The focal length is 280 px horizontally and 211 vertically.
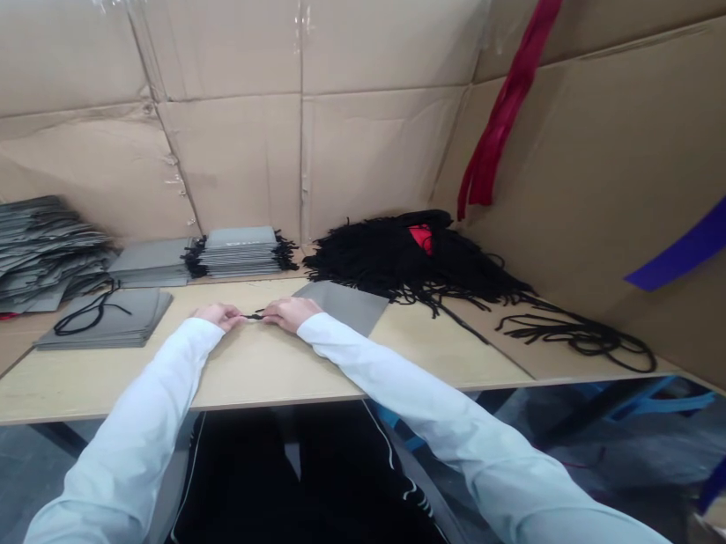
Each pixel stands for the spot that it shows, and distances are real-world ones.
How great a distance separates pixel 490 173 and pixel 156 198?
2.253 feet

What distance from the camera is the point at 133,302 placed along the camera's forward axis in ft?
1.40

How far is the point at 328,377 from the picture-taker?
35.3 cm

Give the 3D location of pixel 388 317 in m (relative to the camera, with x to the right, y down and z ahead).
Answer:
(0.040, 0.101, 0.506)

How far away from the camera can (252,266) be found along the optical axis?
61.0cm

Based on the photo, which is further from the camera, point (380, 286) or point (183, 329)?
point (380, 286)

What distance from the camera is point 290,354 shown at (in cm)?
38.2

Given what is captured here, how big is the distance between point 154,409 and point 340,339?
238 mm

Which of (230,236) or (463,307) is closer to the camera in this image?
(463,307)

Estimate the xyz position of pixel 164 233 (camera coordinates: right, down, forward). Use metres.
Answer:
(-0.494, -0.140, 0.609)

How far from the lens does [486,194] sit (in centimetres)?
65.5

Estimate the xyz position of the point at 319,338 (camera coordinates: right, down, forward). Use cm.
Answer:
(-5.6, 11.8, 37.2)

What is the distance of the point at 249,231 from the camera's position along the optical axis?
702 millimetres

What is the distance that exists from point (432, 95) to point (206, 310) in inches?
28.79

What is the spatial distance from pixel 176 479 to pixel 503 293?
0.73 meters

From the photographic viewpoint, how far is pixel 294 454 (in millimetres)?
480

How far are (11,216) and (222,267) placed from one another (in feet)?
1.35

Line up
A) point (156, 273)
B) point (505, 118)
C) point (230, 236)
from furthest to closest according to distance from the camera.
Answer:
point (230, 236) → point (505, 118) → point (156, 273)

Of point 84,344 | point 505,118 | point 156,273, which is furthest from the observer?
point 505,118

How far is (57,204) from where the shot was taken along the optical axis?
443 millimetres

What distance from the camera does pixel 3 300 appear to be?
0.33 meters

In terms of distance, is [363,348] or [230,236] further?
[230,236]

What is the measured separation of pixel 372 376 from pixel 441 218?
467mm
